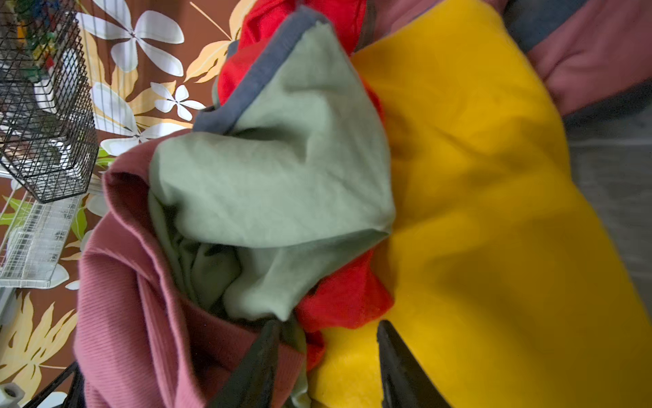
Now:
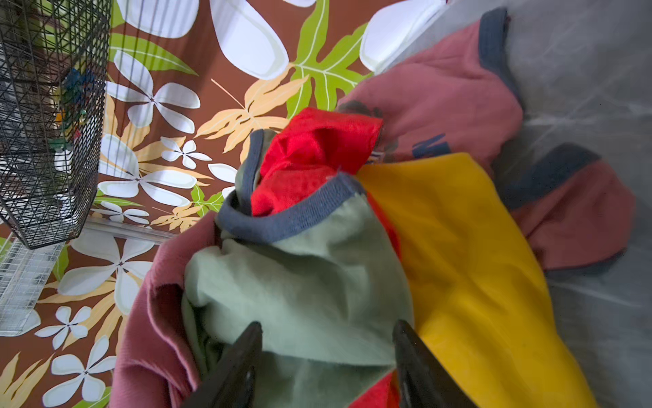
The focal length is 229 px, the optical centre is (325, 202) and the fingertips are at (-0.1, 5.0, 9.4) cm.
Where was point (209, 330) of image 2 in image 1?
[181, 229]
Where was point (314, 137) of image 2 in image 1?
[286, 11]
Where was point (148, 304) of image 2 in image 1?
[108, 193]
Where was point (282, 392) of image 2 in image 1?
[255, 282]
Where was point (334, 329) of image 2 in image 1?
[293, 183]
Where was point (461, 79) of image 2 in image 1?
out of view
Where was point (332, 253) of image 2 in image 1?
[290, 97]
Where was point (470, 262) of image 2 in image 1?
[467, 121]
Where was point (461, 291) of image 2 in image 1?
[456, 156]
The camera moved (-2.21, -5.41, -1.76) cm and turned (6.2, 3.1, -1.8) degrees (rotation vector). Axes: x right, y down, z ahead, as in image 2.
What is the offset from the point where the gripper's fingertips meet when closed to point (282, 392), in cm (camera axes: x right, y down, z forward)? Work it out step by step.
Match in image 1: (255, 282)
Lens distortion: small, but non-square pixels can throw off triangulation
Estimated depth ≈ 14.3 cm
Right of the camera ≈ -2.7 cm
Down from the camera ≈ 11.1 cm
Offset = (right, down, depth) - fingertips = (-2.7, 11.1, 14.3) - (-0.1, 5.0, 9.4) = (-2.6, 6.1, 4.9) cm
Is that point where the fingertips would close? no
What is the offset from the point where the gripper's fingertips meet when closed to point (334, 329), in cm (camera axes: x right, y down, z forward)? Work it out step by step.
Match in image 1: (293, 183)
Lens distortion: small
Corrected for the turn = (293, 183) rotated by (-6.2, -3.1, 1.8) degrees = (281, 207)
Parallax in y = 207 - 329 = -122 px
Pixels from centre = 207 - 202 = 5 px
Depth = (focal length · move down - pixels from centre · move ahead) / parallax = (229 · (-5.41) - 5 · (-1.76)) / (-122) = (-1238.89 - (-8.8)) / (-122) = -1230.09 / (-122) = 10.1 cm
Right of the camera ≈ 0.4 cm
Down from the camera ≈ 5.2 cm
Offset = (right, down, depth) - fingertips = (0.4, 5.2, 10.1) - (-0.1, 5.0, 9.4) = (0.5, 0.2, 0.7) cm
Is that point where the fingertips would close? maybe
